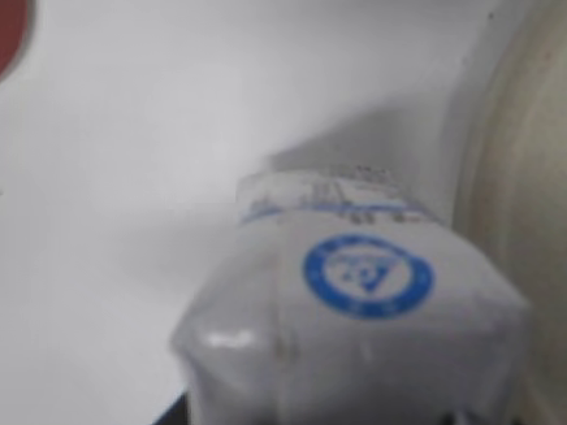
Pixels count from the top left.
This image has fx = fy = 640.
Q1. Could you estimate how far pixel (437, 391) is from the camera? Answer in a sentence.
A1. Pixel (437, 391) is at a depth of 6.3 cm.

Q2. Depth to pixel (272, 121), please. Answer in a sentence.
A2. Seen from the camera, pixel (272, 121) lies at a depth of 19.1 cm.

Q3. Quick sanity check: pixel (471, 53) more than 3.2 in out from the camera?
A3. Yes

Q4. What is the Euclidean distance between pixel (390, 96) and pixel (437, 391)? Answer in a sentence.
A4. The vector from pixel (390, 96) to pixel (437, 391) has a length of 13.1 cm.

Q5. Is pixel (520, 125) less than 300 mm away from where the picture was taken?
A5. Yes

